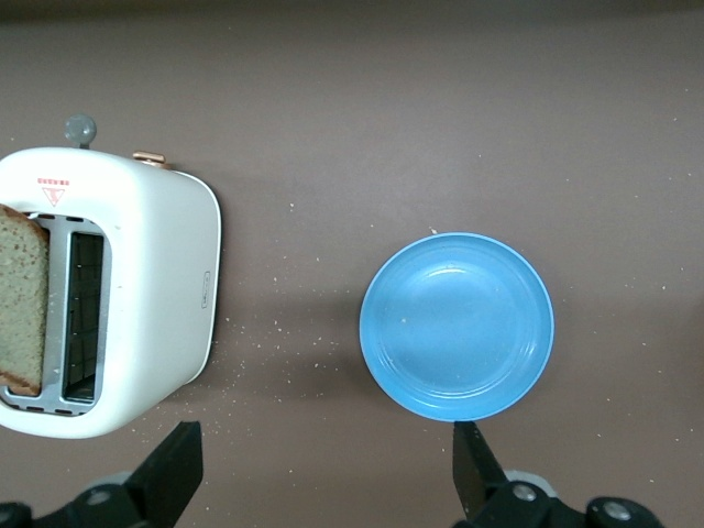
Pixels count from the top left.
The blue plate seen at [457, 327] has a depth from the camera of 45.5 centimetres.
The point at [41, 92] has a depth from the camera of 46.7 centimetres.
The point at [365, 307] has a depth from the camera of 44.4 centimetres.
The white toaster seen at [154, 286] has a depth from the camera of 32.7 centimetres.
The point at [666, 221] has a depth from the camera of 44.4 centimetres.
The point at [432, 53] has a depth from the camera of 44.4 centimetres.
